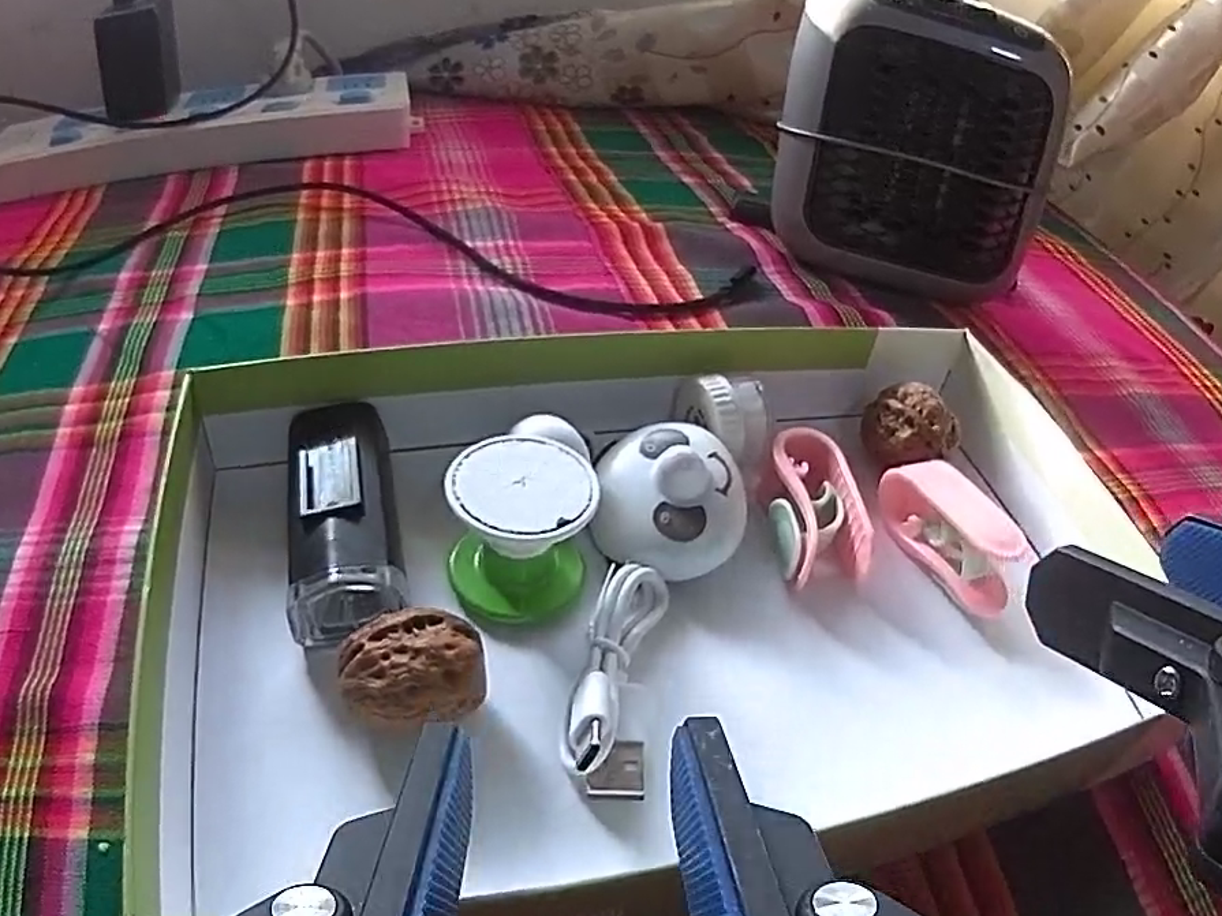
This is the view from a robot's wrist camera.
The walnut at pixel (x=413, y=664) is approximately 30 millimeters in width.
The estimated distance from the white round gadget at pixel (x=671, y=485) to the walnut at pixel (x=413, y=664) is 79 millimeters.
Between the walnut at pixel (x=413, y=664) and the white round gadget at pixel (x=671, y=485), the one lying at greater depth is the white round gadget.
